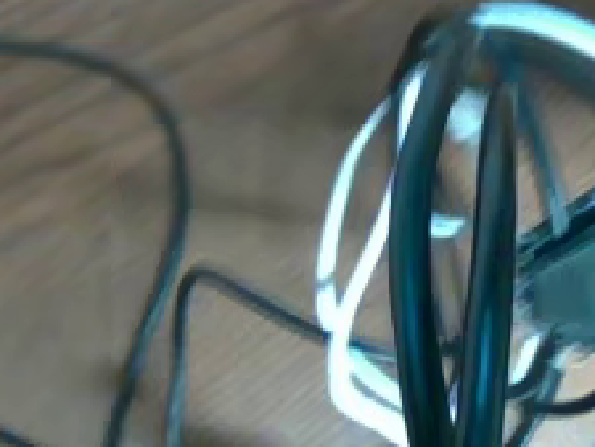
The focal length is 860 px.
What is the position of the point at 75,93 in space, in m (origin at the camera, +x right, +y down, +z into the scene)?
(-0.086, -0.052, 0.370)

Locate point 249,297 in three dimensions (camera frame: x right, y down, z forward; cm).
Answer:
(-1.7, 3.0, 35.4)

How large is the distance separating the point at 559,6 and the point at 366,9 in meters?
0.091

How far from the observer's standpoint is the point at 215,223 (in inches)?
14.18

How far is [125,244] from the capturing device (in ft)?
1.171

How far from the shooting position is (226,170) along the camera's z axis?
0.366m

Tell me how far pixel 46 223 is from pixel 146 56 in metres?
0.079

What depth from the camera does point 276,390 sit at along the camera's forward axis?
1.136 ft

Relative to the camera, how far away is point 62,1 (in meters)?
0.378

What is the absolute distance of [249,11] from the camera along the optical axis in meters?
0.381

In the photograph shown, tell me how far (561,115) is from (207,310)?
0.177 m

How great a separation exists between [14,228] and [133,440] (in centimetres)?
9.4

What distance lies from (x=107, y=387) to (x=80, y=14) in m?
0.152

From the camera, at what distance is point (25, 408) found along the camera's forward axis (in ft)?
1.120

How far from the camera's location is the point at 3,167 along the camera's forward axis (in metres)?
0.361

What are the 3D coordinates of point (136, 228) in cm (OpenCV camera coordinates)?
(-6.1, 0.3, 35.8)

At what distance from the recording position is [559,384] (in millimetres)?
350
